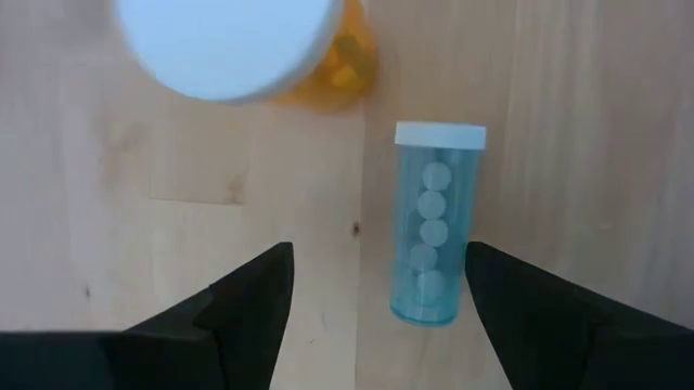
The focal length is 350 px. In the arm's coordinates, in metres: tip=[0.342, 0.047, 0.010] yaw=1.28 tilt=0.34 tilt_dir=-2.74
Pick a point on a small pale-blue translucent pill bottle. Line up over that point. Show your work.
Small pale-blue translucent pill bottle: pixel (435, 237)
Going straight down, the gripper lands at: (389, 246)
Offset right in the image ≈ 0.016 m
Offset up in the image ≈ 0.009 m
Image right, in the arm's axes = (cos(yaw), sin(yaw)) = (cos(1.28), sin(1.28)) = (0.287, 0.958)
Image up, in the arm's axes = (-sin(yaw), cos(yaw)) = (-0.958, 0.287)
Move = offset right × image right + offset up × image up = 0.016 × (0.287, 0.958) + 0.009 × (-0.958, 0.287) = (-0.004, 0.018) m
Target = tip + move = (0.342, 0.047) + (-0.004, 0.018) = (0.338, 0.065) m
Distance to move = √((-0.004)² + 0.018²) = 0.018 m
Already lined up (within 0.02 m)? 0.018 < 0.02, so yes
